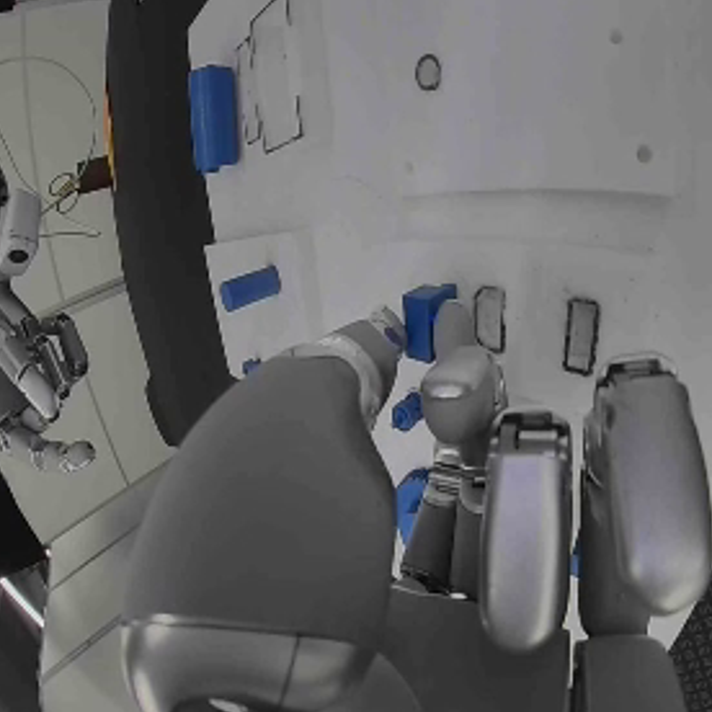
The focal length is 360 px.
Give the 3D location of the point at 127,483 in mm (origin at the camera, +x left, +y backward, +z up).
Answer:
(1386, -1828, -584)

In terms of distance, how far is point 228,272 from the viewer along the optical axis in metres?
0.280

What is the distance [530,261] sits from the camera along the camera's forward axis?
11.4 centimetres

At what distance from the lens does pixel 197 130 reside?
221 mm

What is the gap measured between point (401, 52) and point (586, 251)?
0.317 feet

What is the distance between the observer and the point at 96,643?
50.01 inches

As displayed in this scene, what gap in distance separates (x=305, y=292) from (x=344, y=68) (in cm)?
10.4

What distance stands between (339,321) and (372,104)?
0.100 metres

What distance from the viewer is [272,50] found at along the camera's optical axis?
16.7 cm

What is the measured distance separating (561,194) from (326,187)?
12.3 centimetres

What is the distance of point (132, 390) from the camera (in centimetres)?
168.2

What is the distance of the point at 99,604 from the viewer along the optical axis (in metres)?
1.488

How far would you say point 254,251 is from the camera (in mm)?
240

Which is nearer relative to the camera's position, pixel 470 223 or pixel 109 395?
pixel 470 223

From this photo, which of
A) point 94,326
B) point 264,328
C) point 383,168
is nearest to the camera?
point 383,168

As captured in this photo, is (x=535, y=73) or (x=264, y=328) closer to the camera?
(x=535, y=73)

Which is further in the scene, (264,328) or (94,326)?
(94,326)

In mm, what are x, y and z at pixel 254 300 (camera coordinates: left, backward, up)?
(64, -216, 28)

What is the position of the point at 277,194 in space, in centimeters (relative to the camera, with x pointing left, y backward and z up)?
(5.2, -22.3, 8.5)

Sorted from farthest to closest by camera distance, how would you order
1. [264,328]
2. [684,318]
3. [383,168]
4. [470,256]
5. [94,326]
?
[94,326]
[264,328]
[383,168]
[470,256]
[684,318]

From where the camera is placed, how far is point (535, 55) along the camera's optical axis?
0.091 m

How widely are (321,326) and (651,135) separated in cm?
18.8

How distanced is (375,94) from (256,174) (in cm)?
11.6
